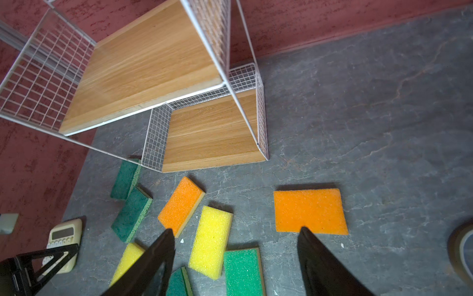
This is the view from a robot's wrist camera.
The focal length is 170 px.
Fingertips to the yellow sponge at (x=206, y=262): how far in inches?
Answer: 11.6 inches
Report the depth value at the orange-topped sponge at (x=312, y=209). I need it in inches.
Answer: 11.7 inches
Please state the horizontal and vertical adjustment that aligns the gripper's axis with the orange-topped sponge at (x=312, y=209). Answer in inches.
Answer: 5.7 inches to the right / 5.7 inches down
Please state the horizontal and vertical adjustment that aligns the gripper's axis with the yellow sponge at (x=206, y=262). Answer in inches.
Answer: 2.1 inches to the left / 10.1 inches down
